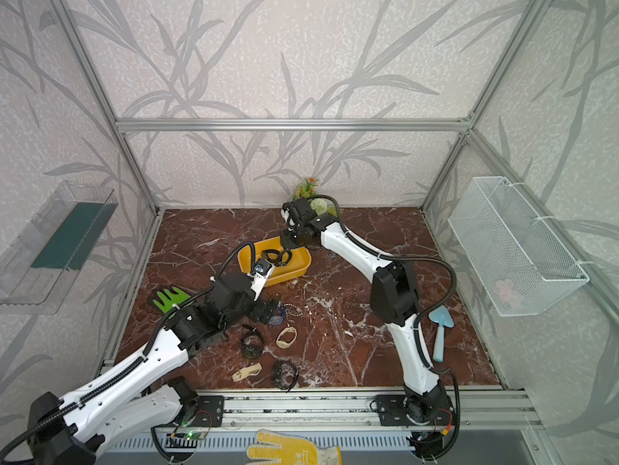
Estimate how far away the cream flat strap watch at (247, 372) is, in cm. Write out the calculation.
True size ≈ 8.8 cm
Edges: (232, 378), (262, 366)
Size in pixels = √((262 − 232)² + (378 − 366)²) = 32 px
Focal length ≈ 280 px
Depth = focal length × true size ÷ size in pixels = 280 × 8.8 ÷ 32 = 77.0 cm
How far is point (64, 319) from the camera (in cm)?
76.5
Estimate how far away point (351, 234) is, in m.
0.666
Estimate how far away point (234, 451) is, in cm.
70.2
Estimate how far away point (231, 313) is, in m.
0.587
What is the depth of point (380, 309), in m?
0.601
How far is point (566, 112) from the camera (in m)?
0.670
